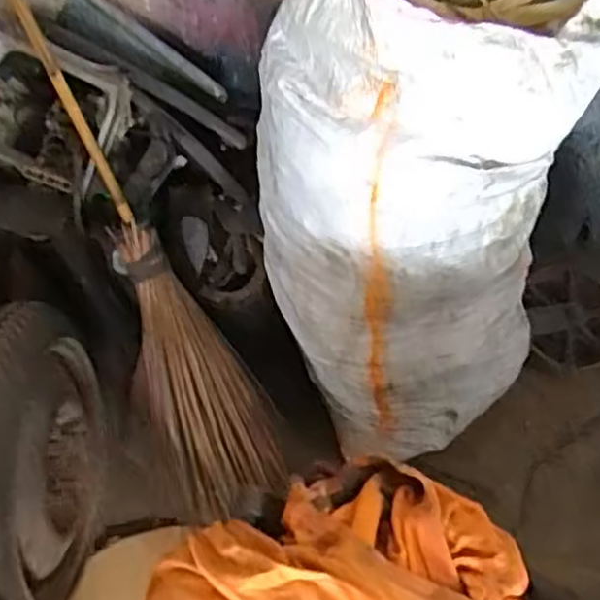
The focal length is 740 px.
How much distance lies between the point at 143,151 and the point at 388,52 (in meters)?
0.719

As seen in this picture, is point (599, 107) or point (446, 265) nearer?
point (446, 265)

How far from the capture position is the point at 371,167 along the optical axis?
84.7cm

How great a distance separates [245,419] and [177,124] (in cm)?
52.2

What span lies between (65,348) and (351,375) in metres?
0.467

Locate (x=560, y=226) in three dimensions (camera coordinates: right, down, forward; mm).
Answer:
(548, -157, 1601)

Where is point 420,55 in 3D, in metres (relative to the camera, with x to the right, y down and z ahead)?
(0.117, -0.237, 0.713)

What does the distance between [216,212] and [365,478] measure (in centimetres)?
68.3

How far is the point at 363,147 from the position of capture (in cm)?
85.1

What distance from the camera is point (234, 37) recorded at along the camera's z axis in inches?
51.99

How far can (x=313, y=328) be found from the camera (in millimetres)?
1201

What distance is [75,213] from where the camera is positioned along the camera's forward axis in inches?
44.65

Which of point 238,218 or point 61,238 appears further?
point 238,218

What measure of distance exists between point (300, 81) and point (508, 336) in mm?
615

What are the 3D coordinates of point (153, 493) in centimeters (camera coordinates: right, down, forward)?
(-25.8, 33.8, 133.1)

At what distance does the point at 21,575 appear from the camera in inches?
40.56

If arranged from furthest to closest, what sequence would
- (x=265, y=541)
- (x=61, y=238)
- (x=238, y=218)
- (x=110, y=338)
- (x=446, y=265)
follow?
(x=110, y=338)
(x=238, y=218)
(x=61, y=238)
(x=446, y=265)
(x=265, y=541)

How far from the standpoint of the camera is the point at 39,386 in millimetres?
1064

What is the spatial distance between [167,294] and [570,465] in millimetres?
812

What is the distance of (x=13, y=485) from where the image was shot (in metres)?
1.010

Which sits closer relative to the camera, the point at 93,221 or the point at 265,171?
the point at 265,171

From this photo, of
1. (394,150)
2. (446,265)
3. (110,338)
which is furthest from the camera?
(110,338)

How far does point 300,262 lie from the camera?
108.0 centimetres
